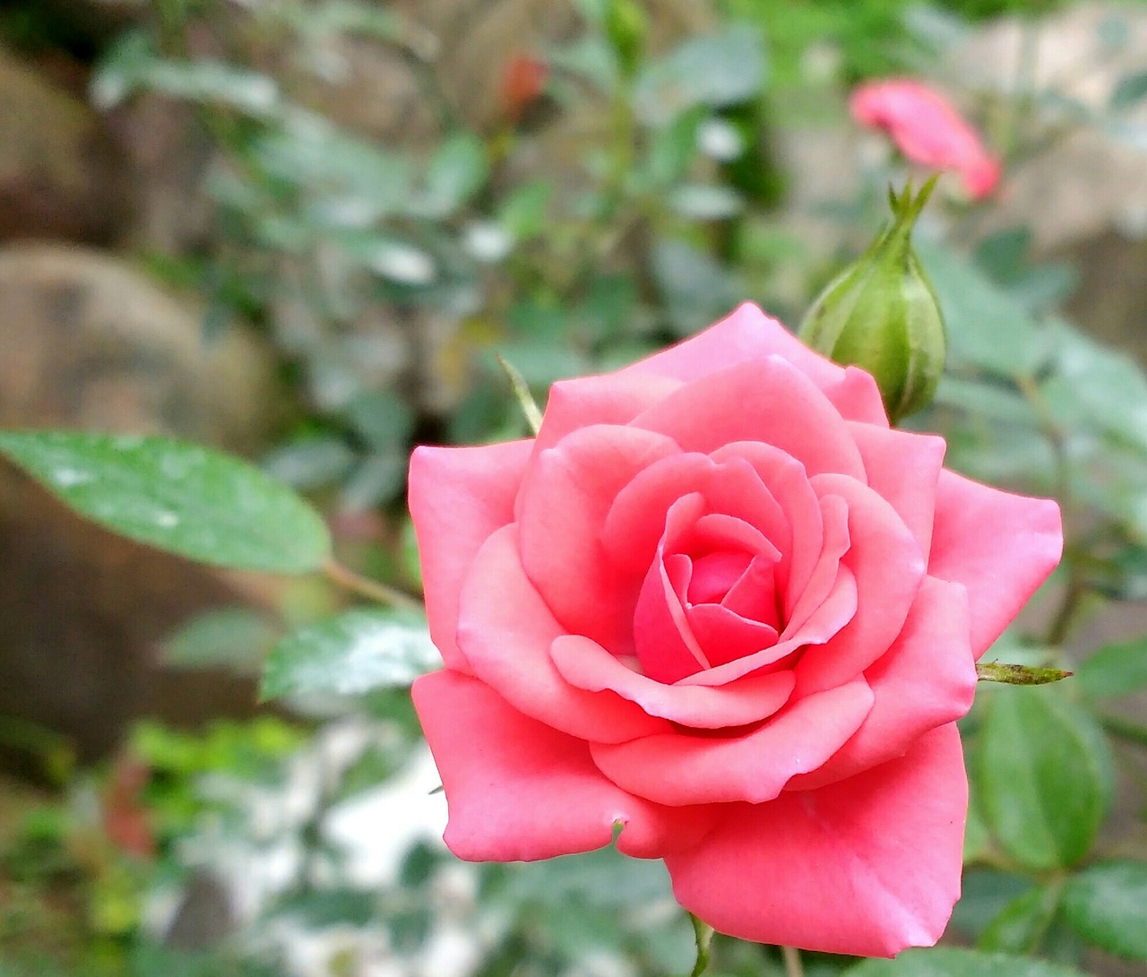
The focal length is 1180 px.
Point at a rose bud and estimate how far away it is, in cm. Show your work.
Location: (884, 315)
Edge pixels: (889, 193), (893, 422)
Span in the image = √((893 - 889)² + (422 - 193)²) = 229 px
Real span ≈ 2.7 cm
Distance = focal length × real span / span in the image = 1180 × 2.7 / 229 = 13.9 cm
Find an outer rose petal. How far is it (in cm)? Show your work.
Location: (840, 858)
Edge pixels: (681, 903), (963, 819)
Span in the image = √((963 - 681)² + (903 - 819)²) = 294 px
Real span ≈ 2.6 cm
Distance = focal length × real span / span in the image = 1180 × 2.6 / 294 = 10.4 cm
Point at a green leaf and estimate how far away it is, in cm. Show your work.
Location: (1041, 776)
Edge pixels: (1025, 689), (1057, 866)
Span in the image = √((1057 - 1025)² + (866 - 689)²) = 180 px
Real span ≈ 2.4 cm
Distance = focal length × real span / span in the image = 1180 × 2.4 / 180 = 15.7 cm
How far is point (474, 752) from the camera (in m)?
0.108
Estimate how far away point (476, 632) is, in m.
0.105
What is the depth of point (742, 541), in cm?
11.5
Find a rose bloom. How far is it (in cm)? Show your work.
Location: (721, 635)
Edge pixels: (423, 447), (965, 809)
Span in the image = √((965 - 423)² + (809 - 447)²) = 652 px
Real span ≈ 6.0 cm
Distance = focal length × real span / span in the image = 1180 × 6.0 / 652 = 10.9 cm
